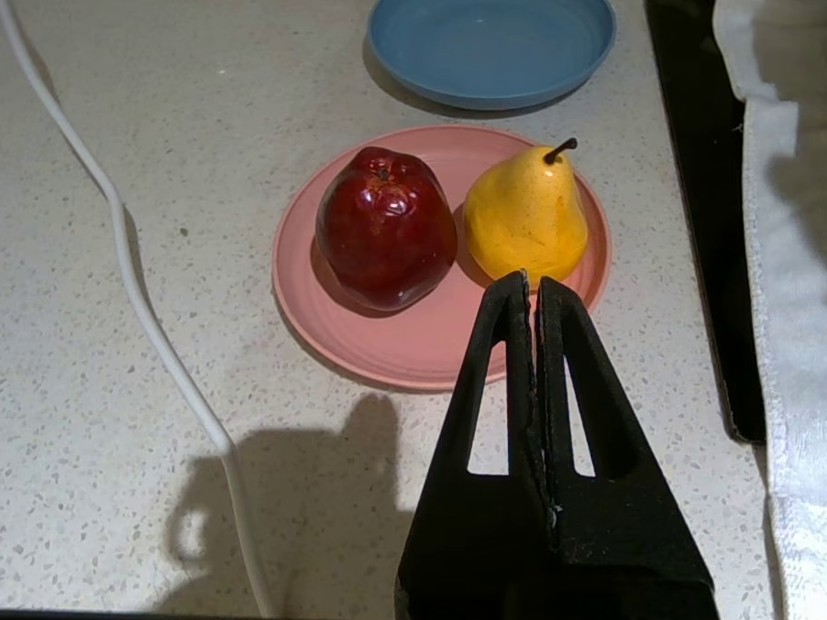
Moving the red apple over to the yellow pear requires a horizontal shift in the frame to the right.
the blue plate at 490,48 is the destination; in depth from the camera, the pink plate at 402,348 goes farther
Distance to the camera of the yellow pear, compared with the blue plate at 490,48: closer.
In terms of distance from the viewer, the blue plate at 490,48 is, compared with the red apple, farther.
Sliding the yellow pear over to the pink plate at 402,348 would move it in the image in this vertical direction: down.
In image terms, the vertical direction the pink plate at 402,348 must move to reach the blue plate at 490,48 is up.
